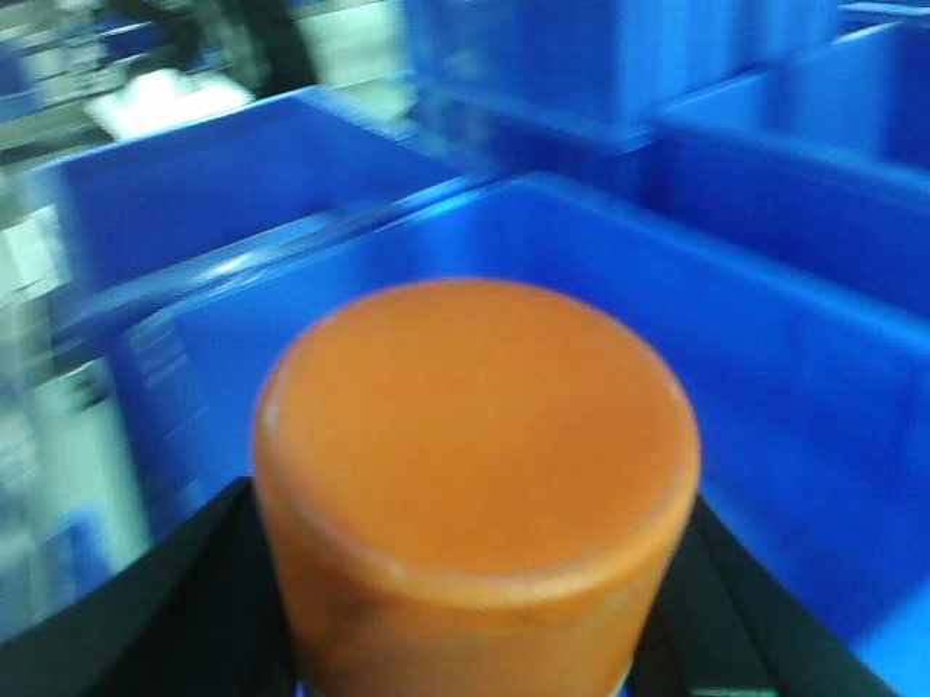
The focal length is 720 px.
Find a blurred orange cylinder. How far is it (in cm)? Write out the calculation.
Location: (472, 436)
Edges: (256, 488), (696, 488)
Size in the image = 696 - 256 = 440 px
Physical size ≈ 4.7 cm
Depth = focal length × physical size / size in the image = 720 × 4.7 / 440 = 7.7 cm
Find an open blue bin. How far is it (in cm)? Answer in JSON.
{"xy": [785, 378], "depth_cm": 41.7}
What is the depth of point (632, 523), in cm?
6.9
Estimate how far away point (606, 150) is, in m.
0.655
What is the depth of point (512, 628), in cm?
6.6
